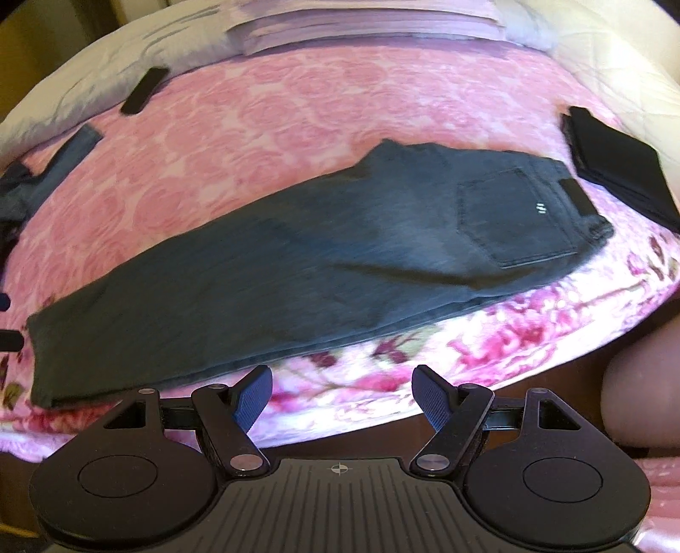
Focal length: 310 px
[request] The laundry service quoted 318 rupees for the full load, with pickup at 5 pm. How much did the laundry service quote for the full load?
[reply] 318 rupees
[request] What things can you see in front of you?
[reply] Folded jeans, floral bedding, phone-like black object, folded black cloth, gripper
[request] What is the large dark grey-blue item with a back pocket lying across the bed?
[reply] A pair of folded jeans
[request] Are the camera and pixel (471,253) more than 0.2 m apart? Return a boolean.
[reply] True
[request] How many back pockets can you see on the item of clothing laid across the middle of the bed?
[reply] One
